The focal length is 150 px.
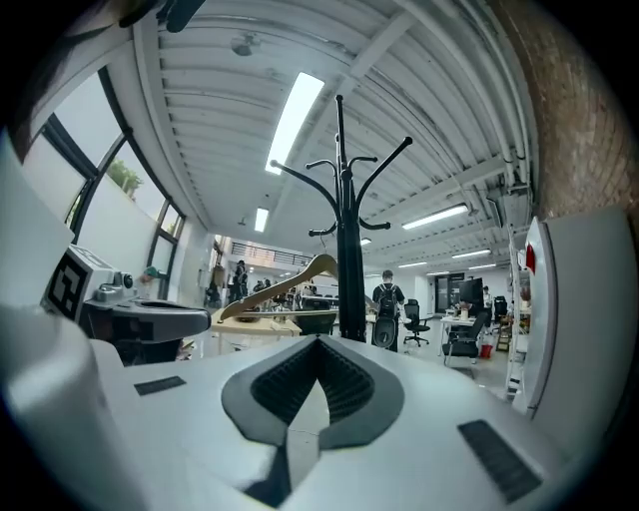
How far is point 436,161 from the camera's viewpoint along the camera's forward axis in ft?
4.826

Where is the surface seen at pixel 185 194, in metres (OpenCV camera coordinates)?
(-2.516, -1.237, 2.131)

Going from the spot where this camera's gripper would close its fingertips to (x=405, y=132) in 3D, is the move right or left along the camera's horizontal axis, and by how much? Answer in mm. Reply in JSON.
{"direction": "right", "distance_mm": 952}

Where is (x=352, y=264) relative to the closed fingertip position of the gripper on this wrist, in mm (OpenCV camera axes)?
(76, -43, 202)

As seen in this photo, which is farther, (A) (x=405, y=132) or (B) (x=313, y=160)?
(B) (x=313, y=160)

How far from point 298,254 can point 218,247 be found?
8.171ft

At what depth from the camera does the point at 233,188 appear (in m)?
2.426

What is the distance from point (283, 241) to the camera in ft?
14.438

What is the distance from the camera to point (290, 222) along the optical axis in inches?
147.35

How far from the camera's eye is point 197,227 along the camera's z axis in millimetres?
3130

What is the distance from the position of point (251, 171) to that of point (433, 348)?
5.121 m

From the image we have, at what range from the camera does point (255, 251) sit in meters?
4.273

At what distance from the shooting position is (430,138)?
47.01 inches

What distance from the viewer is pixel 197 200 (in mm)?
2572

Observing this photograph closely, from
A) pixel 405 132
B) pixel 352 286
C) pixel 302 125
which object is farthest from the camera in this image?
pixel 405 132

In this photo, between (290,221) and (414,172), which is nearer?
(414,172)

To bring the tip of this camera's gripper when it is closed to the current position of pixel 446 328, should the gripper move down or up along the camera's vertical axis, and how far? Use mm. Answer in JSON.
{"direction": "down", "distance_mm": 1454}

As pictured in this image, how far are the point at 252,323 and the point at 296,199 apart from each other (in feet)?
7.512

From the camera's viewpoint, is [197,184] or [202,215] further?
[202,215]

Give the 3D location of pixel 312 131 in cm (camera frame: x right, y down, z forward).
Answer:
(-7.8, -130.2, 124.8)

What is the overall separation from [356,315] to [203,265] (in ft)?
13.848

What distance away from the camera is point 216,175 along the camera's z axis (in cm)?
205.0

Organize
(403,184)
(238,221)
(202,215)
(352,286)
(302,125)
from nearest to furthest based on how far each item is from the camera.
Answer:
(352,286)
(302,125)
(403,184)
(202,215)
(238,221)

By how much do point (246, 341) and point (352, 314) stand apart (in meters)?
3.099

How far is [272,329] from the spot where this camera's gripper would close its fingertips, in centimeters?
157.4

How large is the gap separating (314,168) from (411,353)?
4.032 m

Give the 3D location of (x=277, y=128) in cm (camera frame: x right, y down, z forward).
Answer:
(-37.6, -116.5, 105.4)
